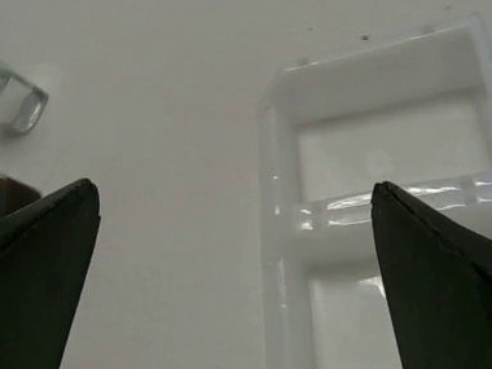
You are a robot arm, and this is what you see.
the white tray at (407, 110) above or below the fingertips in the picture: above
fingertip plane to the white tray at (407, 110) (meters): 0.185
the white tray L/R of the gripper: right
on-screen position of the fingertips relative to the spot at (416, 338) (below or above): above
